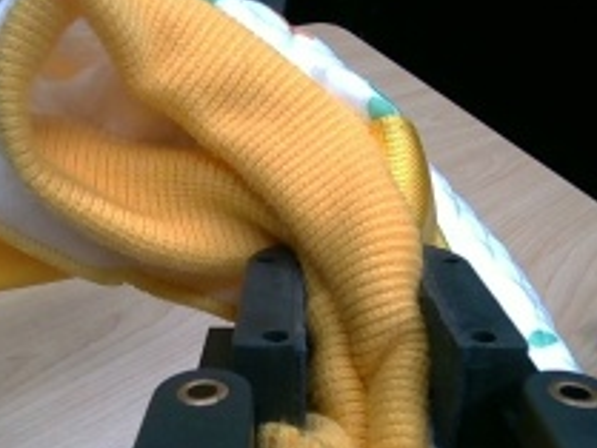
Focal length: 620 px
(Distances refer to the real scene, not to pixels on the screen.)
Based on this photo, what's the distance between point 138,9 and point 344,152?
approximately 3.6 cm

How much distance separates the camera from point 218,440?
approximately 6.0 cm

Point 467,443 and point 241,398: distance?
approximately 2.9 cm

